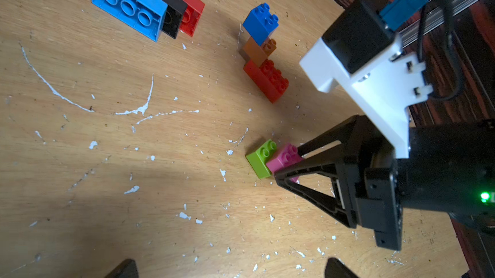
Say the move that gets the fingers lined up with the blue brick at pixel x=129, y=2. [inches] Left: 3.6 inches; up: 5.1 inches.
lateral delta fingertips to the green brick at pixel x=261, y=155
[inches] Right: 1.5 inches.
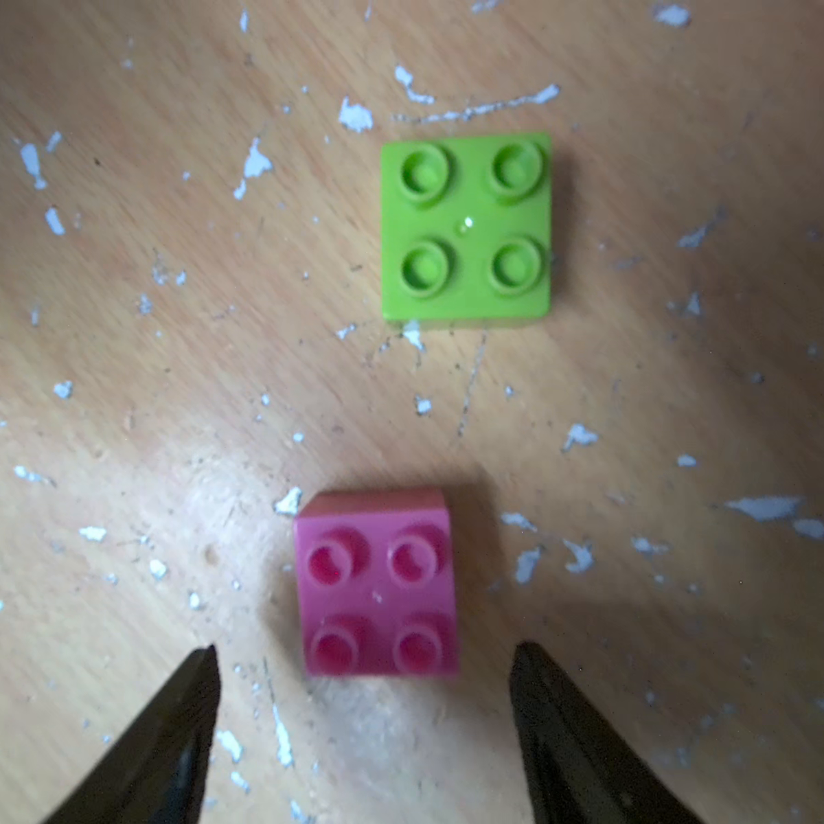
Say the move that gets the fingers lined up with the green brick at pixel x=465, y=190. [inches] Right: 0.8 inches; up: 3.3 inches.
